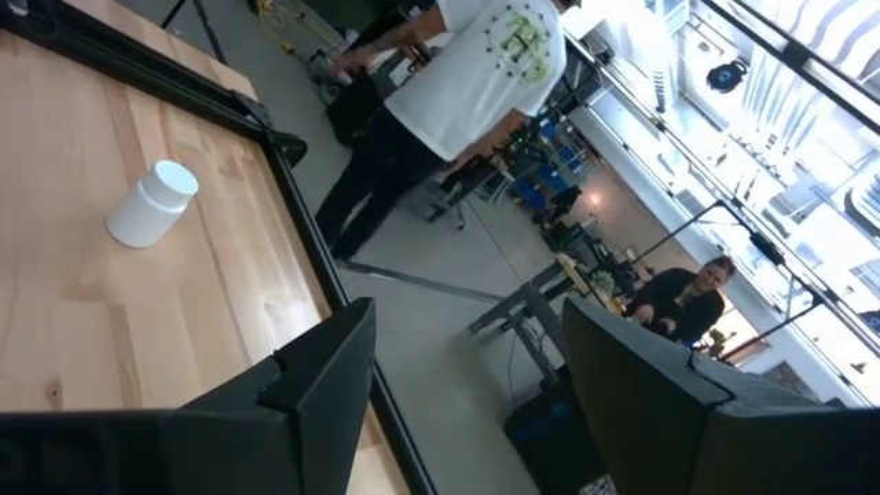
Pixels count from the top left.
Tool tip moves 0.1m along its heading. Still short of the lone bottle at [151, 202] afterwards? yes
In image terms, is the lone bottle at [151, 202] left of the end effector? yes
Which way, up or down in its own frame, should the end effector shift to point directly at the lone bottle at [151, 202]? down
